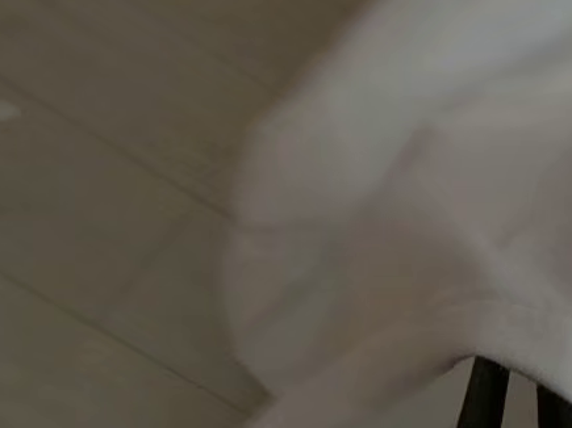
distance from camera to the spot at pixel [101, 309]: 97cm
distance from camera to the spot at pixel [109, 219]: 103cm
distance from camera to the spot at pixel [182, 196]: 106cm
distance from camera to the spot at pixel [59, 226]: 101cm
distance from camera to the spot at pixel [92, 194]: 104cm
